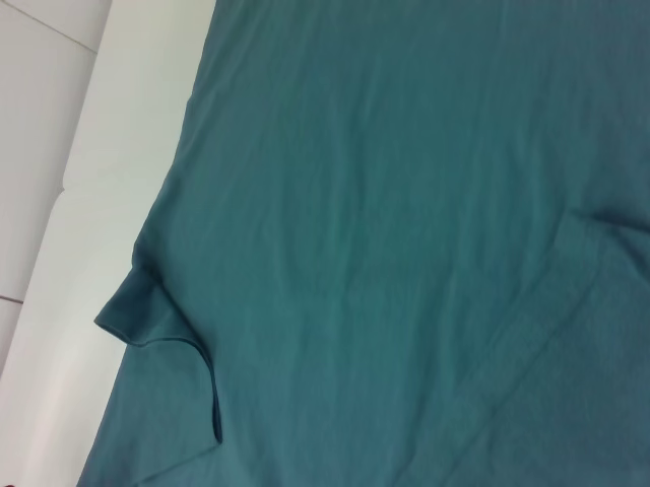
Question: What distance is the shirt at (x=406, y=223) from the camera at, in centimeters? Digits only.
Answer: 36.9

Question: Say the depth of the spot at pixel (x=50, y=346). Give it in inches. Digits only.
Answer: 27.4

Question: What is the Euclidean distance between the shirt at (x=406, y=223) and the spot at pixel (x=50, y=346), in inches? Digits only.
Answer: 19.8

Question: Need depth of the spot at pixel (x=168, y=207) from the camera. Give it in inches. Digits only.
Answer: 23.1

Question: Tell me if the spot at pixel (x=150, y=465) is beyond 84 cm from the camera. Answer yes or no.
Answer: no

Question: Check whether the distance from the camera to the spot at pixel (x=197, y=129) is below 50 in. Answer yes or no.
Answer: yes

